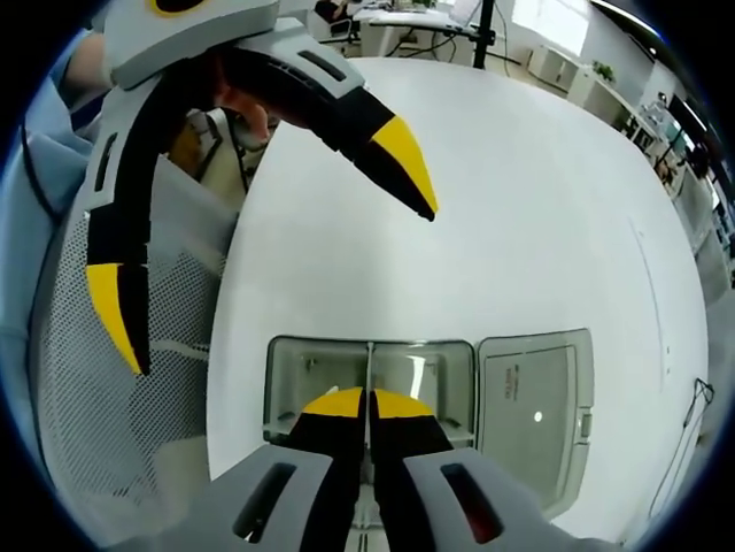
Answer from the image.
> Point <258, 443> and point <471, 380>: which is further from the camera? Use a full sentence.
Ranking point <258, 443> and point <471, 380> by depth, the farther comes out as point <258, 443>.
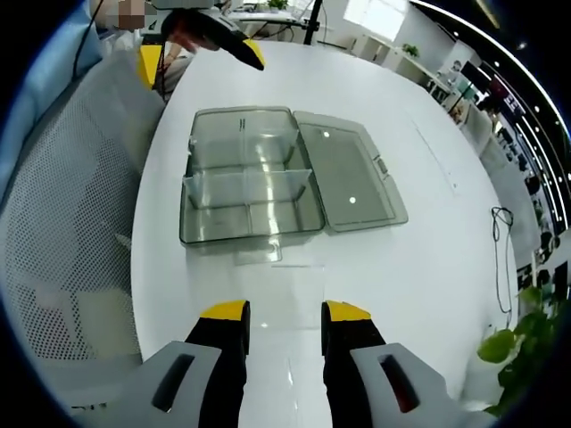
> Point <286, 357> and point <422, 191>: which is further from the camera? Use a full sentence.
Ranking point <286, 357> and point <422, 191> by depth, the farther comes out as point <422, 191>.
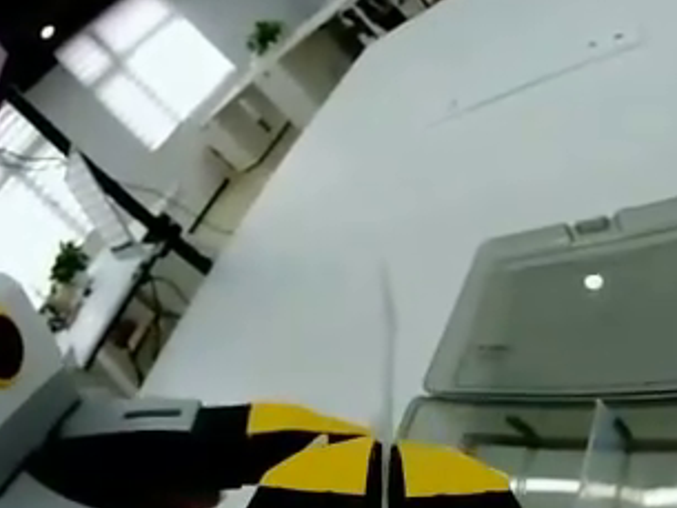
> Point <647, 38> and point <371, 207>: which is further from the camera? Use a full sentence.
Ranking point <647, 38> and point <371, 207> by depth, the farther comes out as point <371, 207>.
